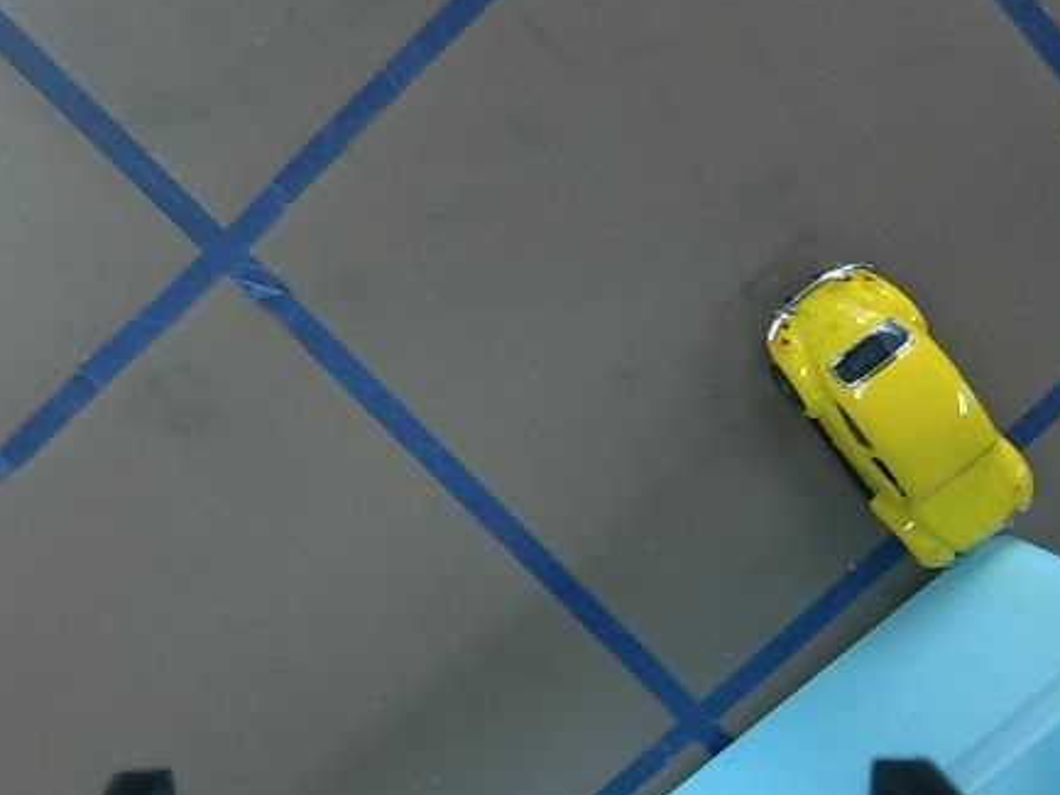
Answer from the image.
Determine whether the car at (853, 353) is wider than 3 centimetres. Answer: Yes
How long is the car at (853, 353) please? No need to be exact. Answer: Tip to tip, the car at (853, 353) measures about 10 centimetres.
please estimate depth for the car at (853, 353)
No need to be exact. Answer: In camera coordinates, the car at (853, 353) has a depth of 35 centimetres.
